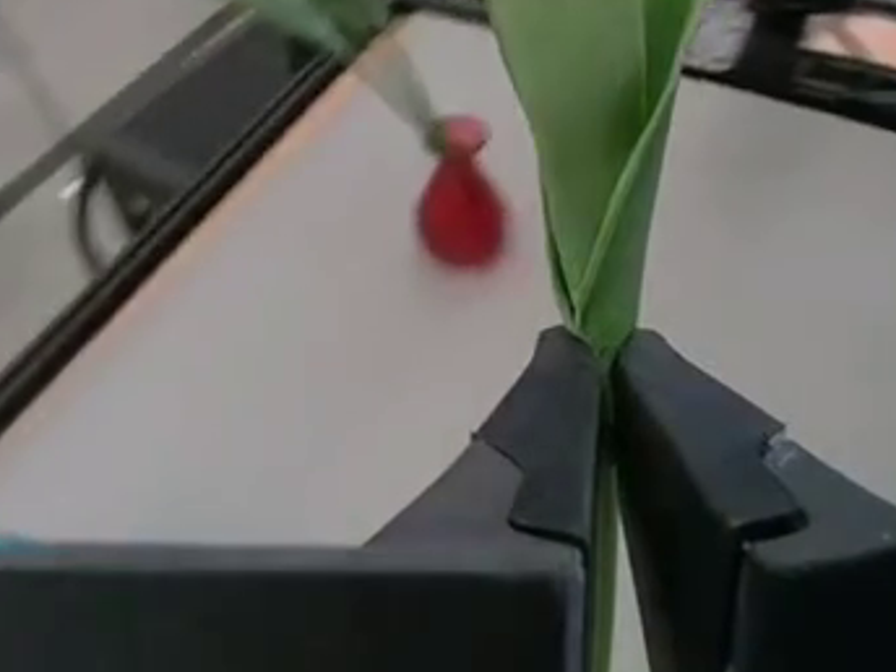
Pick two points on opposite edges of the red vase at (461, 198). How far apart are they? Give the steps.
Real size ≈ 10.7 cm
Edges: (461, 118), (461, 266)
Size in pixels = 266 − 118 = 148 px
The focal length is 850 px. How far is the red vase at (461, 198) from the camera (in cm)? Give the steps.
Distance from the camera = focal length × real size ÷ size in pixels = 850 × 10.7 ÷ 148 = 61.5 cm
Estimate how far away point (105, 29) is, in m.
2.324
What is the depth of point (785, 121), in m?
0.720
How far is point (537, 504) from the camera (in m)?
0.063
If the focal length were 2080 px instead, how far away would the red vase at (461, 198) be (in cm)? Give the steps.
Distance from the camera = focal length × real size ÷ size in pixels = 2080 × 10.7 ÷ 148 = 150.4 cm
